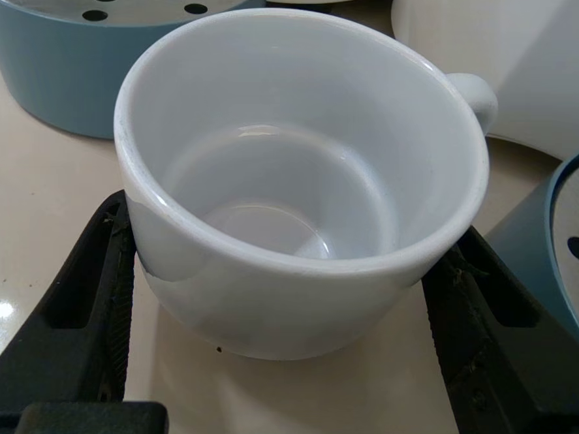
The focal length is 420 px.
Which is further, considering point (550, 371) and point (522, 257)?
point (522, 257)

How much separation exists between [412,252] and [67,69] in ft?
0.476

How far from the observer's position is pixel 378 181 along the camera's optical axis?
12.0 cm

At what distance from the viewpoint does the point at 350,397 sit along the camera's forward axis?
0.136 meters

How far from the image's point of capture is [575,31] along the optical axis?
0.156m

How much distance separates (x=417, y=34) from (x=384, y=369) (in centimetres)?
15.3

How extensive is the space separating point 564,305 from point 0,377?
0.396 ft

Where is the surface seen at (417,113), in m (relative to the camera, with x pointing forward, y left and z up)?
(0.105, -0.030, 0.024)

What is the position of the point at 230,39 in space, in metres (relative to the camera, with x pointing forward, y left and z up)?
(0.105, 0.015, 0.044)

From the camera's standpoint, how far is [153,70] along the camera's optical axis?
0.092 m

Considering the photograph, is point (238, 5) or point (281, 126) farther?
point (238, 5)

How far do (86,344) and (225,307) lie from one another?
25 mm

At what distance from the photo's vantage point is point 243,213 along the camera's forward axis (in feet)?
0.457

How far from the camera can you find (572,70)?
164 millimetres

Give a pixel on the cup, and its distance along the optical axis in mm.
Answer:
(300, 183), 136 mm

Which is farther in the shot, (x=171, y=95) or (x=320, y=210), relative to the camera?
(x=320, y=210)

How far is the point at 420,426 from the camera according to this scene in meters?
0.135

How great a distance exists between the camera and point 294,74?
116 millimetres
